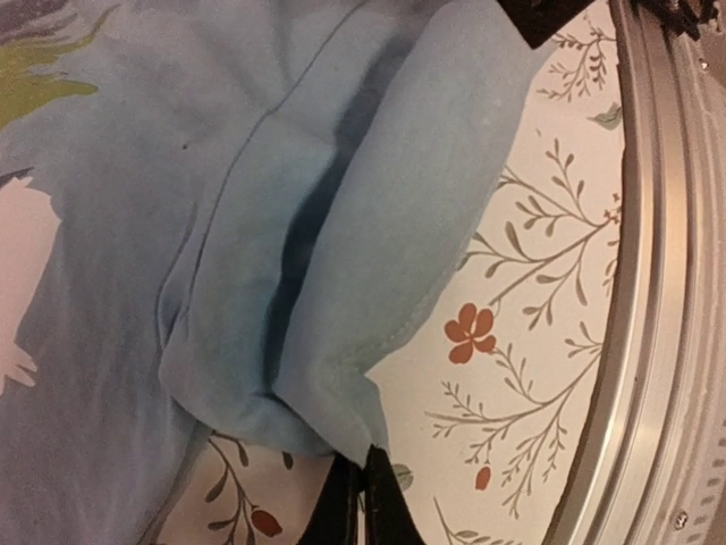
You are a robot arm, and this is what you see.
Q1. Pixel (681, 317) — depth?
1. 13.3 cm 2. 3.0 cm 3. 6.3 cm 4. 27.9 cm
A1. 1

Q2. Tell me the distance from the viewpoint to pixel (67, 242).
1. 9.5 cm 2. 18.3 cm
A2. 1

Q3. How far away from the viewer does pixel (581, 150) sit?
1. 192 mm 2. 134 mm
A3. 2

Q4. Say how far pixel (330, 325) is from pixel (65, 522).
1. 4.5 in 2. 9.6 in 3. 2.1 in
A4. 1

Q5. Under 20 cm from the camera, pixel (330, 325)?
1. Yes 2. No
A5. 1

